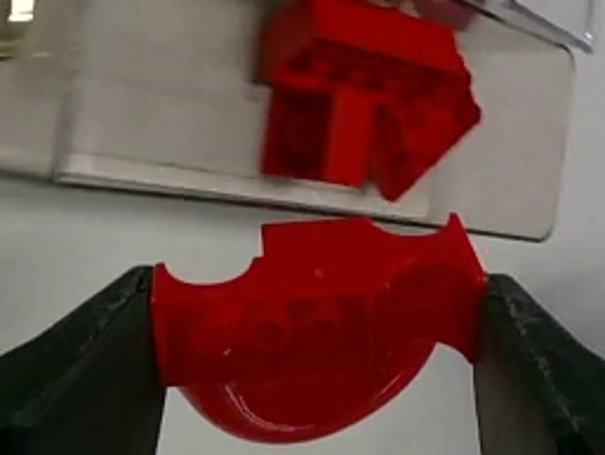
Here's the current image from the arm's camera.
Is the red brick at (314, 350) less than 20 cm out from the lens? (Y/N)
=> Y.
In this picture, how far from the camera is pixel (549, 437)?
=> 8.8 cm.
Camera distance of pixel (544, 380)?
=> 9.6 cm.
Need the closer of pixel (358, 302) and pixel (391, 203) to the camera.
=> Pixel (358, 302).
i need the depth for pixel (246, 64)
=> 32.0 cm.
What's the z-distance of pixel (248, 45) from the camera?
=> 31.9 cm.
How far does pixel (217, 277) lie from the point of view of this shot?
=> 32.3 cm.
